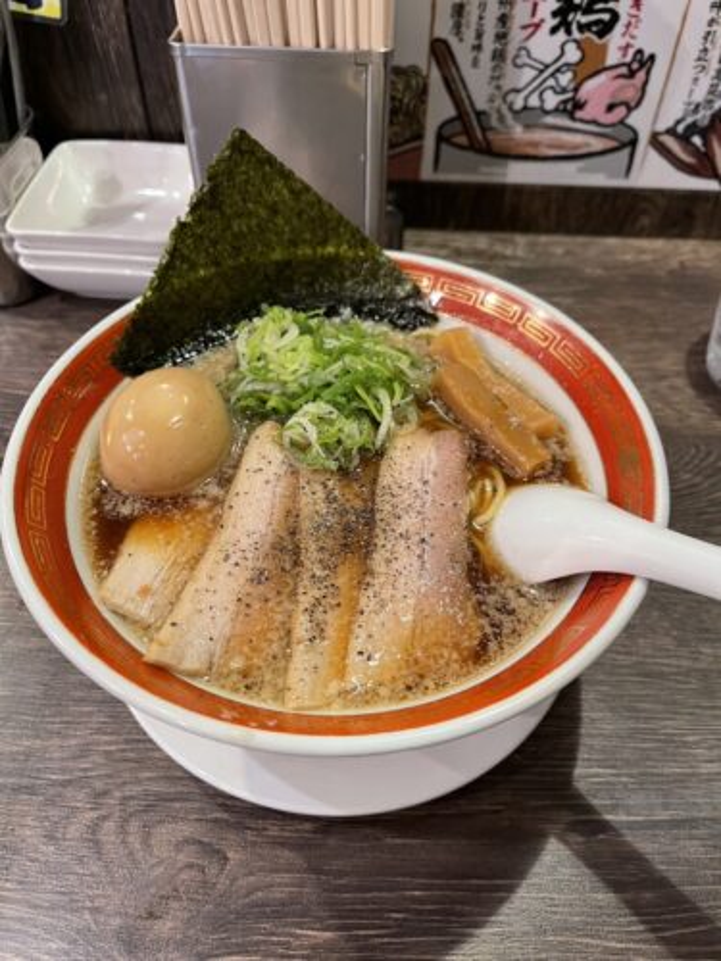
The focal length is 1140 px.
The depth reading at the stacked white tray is 52 cm.
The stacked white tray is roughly 9 cm across.
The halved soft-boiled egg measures 4 cm across.
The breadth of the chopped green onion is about 6 cm.
